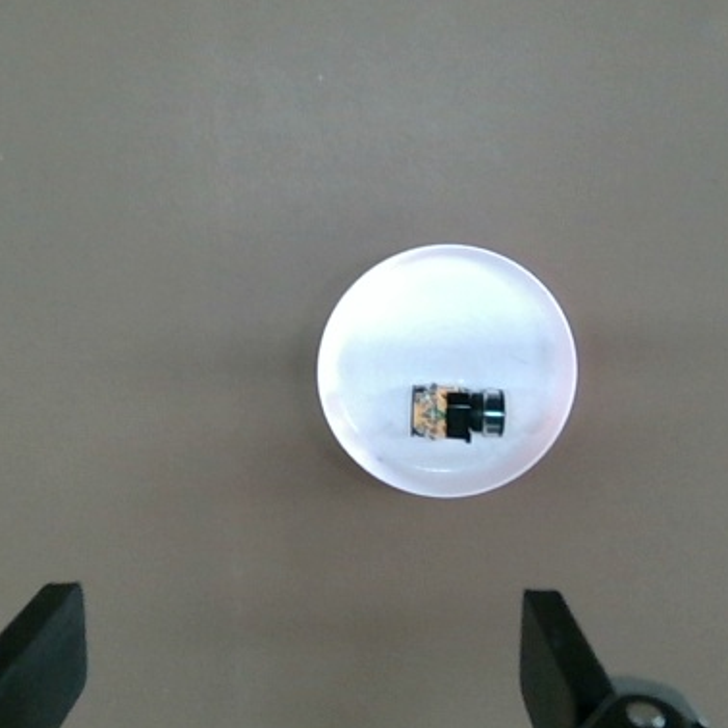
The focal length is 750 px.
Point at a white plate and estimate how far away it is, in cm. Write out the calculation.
Location: (438, 314)
Endpoints: (318, 370), (574, 370)
Size in pixels = 574 - 318 = 256 px
True size: about 18.4 cm
Depth = focal length * true size / size in pixels = 750 * 18.4 / 256 = 53.9 cm
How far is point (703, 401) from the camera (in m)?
0.547
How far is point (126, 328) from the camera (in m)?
0.555
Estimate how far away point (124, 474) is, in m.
0.573
